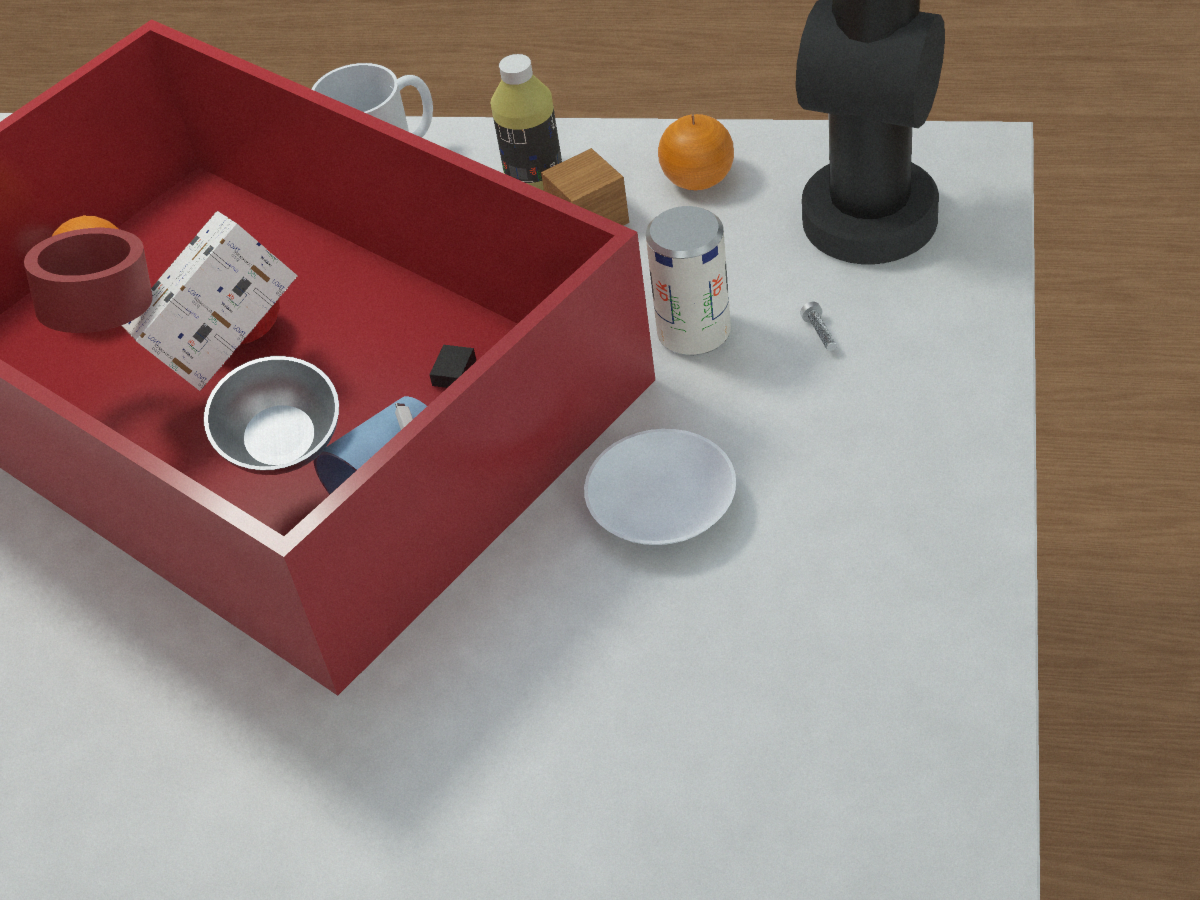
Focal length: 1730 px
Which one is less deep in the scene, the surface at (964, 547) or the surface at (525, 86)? The surface at (964, 547)
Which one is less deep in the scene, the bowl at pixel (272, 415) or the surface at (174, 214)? The bowl at pixel (272, 415)
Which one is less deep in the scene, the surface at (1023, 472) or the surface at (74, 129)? The surface at (1023, 472)
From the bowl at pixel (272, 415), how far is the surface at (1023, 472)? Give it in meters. 0.61 m
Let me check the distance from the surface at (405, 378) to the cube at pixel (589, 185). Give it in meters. 0.25 m
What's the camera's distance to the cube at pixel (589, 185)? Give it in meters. 1.61 m
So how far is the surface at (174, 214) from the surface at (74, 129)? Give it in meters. 0.14 m
